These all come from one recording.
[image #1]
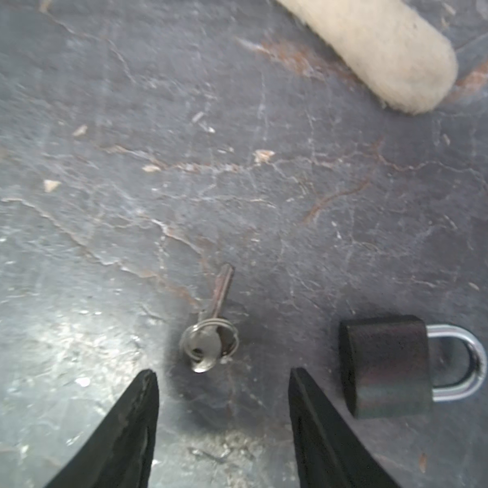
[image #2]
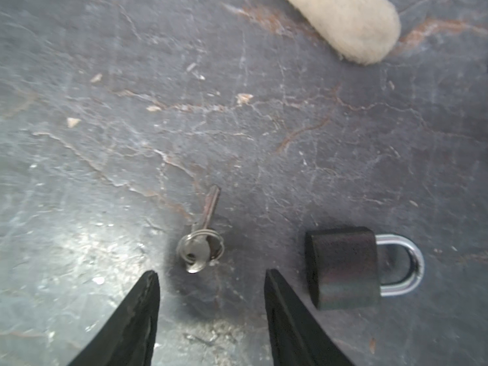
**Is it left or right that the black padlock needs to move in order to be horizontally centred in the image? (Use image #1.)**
left

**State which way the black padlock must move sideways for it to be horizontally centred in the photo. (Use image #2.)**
left

